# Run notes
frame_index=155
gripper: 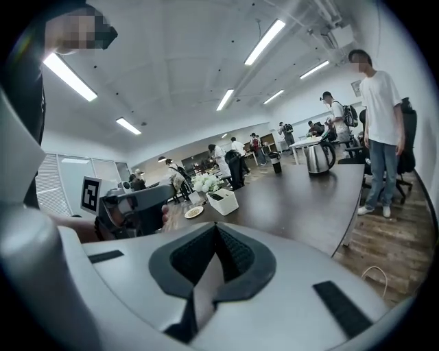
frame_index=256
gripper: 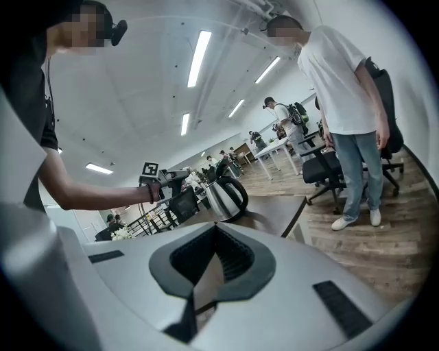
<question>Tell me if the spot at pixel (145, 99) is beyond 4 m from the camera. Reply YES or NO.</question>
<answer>NO</answer>
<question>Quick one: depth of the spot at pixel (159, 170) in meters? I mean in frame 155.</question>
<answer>around 4.67 m</answer>
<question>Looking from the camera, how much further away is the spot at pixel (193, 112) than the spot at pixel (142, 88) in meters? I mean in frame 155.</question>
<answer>around 2.25 m</answer>
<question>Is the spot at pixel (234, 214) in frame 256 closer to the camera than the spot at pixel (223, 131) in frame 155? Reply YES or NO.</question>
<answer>YES</answer>
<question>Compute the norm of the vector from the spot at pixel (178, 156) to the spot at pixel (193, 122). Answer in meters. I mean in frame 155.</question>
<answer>around 1.80 m</answer>
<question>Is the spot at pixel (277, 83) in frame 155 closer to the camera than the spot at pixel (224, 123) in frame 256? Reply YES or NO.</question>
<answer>YES</answer>
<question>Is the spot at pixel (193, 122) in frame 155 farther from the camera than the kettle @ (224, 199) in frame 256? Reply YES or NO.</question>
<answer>YES</answer>
